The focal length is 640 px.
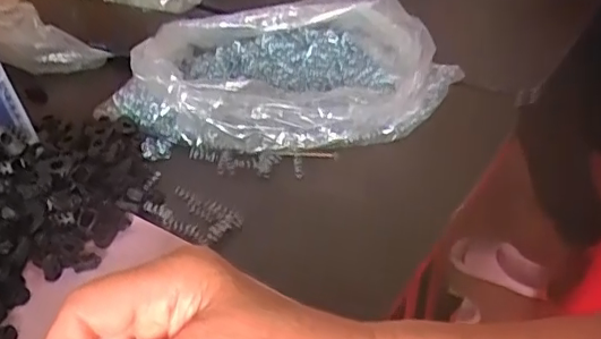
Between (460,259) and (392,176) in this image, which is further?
(460,259)

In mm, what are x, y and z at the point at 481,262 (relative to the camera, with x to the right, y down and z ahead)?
(378, 194, 1338)

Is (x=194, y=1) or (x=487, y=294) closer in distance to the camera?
(x=194, y=1)

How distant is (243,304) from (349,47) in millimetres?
300

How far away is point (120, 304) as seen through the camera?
24.8 centimetres

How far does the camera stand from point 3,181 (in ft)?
1.271

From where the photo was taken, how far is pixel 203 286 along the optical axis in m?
0.248

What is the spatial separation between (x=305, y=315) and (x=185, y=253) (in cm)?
5.5

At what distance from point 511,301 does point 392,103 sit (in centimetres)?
96.1

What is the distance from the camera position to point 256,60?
0.495 meters

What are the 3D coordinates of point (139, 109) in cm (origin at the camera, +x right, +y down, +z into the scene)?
(-11.9, -4.4, 47.3)

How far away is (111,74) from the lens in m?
0.552

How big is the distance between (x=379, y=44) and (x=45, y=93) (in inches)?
10.60

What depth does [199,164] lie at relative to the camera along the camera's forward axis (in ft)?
1.450

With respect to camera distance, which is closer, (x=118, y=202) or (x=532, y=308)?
(x=118, y=202)

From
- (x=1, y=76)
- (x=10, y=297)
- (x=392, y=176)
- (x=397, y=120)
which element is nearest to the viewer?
(x=10, y=297)

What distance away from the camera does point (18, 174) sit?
391 mm

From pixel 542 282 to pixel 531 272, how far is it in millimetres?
29

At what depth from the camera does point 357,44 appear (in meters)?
0.492

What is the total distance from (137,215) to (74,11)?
308mm

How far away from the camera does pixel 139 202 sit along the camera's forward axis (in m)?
0.404

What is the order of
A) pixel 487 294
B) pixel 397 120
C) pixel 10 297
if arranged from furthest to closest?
pixel 487 294, pixel 397 120, pixel 10 297

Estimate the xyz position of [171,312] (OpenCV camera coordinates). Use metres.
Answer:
(-0.051, 0.056, 0.249)
